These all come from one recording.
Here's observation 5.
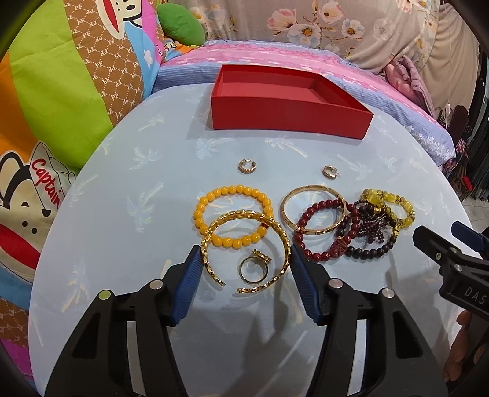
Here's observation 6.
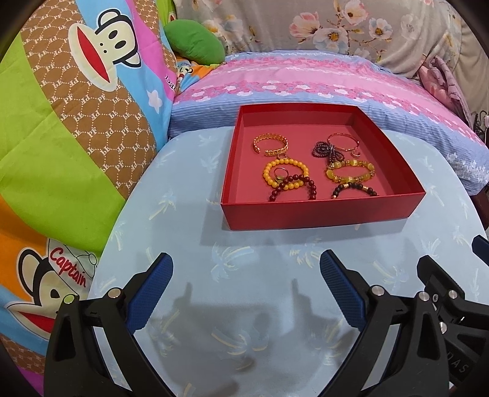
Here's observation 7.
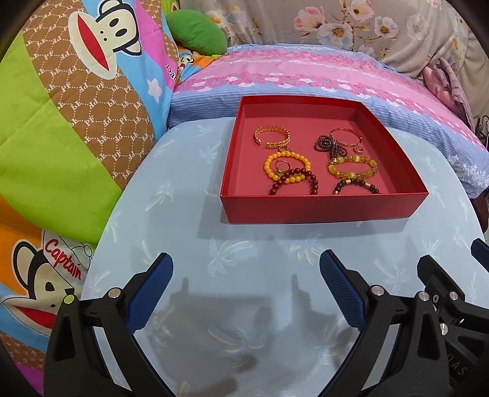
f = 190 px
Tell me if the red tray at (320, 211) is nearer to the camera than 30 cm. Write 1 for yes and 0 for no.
1
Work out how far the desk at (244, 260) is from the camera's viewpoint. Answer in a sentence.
Along the camera's viewing axis, the desk at (244, 260) is 17.9 cm out.
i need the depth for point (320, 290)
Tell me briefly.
Point (320, 290) appears at a camera distance of 15.0 cm.
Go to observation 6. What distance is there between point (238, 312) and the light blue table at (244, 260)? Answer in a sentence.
As the crow flies, point (238, 312) to the light blue table at (244, 260) is 5.5 cm.
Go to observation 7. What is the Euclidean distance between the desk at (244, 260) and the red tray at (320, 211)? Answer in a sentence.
The 3D distance between the desk at (244, 260) and the red tray at (320, 211) comes to 8.9 cm.
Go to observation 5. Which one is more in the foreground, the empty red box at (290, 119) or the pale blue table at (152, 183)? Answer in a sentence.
Of the empty red box at (290, 119) and the pale blue table at (152, 183), nearest the camera position is the pale blue table.
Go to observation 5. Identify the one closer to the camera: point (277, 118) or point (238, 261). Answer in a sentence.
Between point (277, 118) and point (238, 261), the lens is nearest to point (238, 261).
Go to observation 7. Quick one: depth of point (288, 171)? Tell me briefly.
The distance between the lens and point (288, 171) is 23.0 cm.
